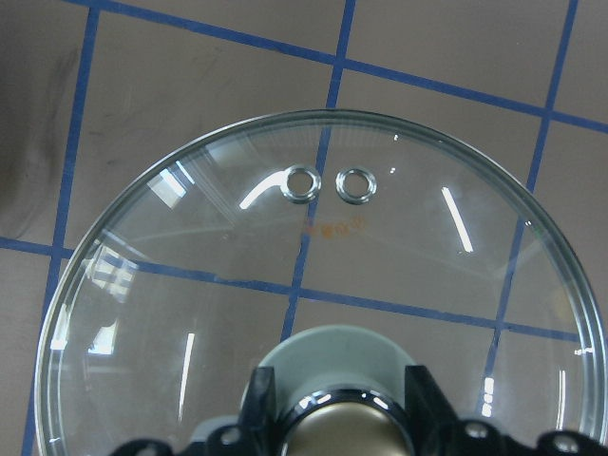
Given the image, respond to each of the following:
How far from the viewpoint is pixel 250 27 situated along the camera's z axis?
42.9 centimetres

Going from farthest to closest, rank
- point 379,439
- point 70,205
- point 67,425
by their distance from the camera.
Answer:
point 70,205 → point 67,425 → point 379,439

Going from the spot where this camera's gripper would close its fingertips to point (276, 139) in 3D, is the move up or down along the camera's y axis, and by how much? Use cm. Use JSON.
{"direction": "up", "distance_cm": 10.0}

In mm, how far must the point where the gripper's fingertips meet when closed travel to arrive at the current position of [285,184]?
112

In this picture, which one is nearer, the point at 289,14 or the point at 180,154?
the point at 180,154

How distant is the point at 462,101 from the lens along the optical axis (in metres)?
0.465

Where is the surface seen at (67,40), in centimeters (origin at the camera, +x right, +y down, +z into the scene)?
(-22.6, -17.3, 40.9)

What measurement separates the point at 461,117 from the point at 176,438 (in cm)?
40.0

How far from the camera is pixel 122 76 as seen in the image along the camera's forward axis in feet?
1.374

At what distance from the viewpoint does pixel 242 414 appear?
0.123 meters

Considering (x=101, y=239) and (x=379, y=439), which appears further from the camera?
(x=101, y=239)

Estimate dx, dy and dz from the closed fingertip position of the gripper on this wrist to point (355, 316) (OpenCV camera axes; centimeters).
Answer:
(3.9, 3.9, 31.4)

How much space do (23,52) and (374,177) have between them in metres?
0.371

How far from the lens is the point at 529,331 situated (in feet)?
1.407

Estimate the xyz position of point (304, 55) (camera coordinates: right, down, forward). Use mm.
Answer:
(-5, -170, 439)

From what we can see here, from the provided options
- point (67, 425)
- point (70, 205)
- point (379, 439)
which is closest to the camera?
point (379, 439)

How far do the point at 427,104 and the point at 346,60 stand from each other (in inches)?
3.81

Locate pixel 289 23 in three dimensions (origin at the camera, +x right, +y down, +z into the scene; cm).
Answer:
(-2.0, -20.0, 43.4)

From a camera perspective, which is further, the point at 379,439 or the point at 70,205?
the point at 70,205

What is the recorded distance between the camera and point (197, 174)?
0.677ft

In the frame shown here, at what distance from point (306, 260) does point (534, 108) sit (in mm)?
298

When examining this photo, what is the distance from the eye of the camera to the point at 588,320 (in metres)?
0.200

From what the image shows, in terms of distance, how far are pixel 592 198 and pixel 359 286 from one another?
0.938 feet

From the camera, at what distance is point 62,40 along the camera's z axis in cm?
40.8

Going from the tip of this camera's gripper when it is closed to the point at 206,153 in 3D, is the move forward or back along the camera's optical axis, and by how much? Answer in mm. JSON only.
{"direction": "forward", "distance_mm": 40}

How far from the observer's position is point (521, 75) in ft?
1.543

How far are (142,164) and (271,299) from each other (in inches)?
7.26
